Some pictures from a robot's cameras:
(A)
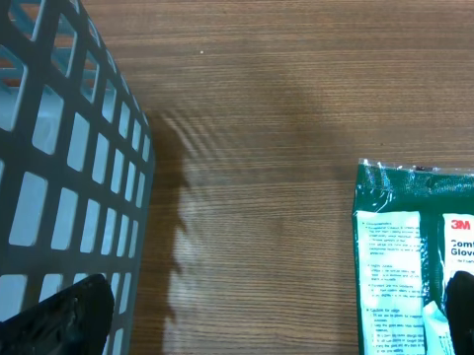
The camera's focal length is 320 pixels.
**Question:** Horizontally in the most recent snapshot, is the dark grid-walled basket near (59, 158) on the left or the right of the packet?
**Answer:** left

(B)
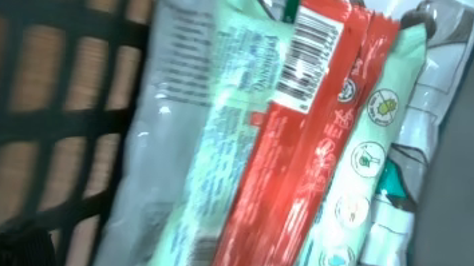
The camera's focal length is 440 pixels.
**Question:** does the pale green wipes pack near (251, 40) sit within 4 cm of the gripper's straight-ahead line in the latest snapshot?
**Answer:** Yes.

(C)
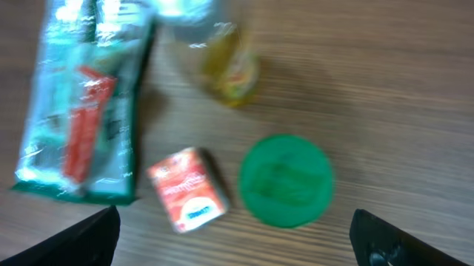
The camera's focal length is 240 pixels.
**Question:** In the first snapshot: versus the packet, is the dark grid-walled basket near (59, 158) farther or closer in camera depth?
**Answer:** closer

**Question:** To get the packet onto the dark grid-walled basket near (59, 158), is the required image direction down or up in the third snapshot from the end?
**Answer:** up

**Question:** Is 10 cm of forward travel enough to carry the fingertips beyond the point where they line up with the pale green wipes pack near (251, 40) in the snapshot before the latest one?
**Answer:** Yes.

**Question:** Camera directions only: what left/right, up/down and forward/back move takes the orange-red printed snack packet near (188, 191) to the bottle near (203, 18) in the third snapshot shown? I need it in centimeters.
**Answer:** right 1.0 / up 18.5 / forward 3.1

